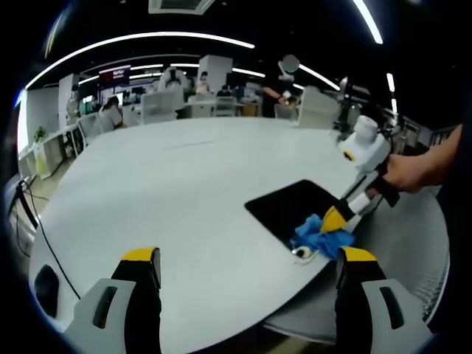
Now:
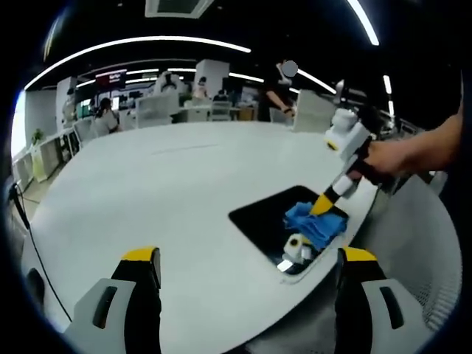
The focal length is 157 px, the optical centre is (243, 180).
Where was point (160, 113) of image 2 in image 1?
[165, 108]
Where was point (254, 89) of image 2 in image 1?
[257, 84]
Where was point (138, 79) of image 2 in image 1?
[140, 74]
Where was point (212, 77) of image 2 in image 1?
[214, 73]
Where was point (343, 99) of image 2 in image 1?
[346, 96]
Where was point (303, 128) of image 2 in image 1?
[307, 125]
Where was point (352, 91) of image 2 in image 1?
[356, 87]
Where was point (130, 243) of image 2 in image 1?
[153, 233]
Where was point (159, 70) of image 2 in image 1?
[163, 66]
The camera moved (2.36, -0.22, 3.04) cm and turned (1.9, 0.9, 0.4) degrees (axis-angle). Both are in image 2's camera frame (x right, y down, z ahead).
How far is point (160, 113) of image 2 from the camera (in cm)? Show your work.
In image 1: (165, 108)
Lens distortion: too large to triangulate
Depth by eye ≈ 168.0 cm
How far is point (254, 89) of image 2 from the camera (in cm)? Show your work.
In image 1: (257, 84)
Lens distortion: too large to triangulate
Depth by eye ≈ 435.5 cm
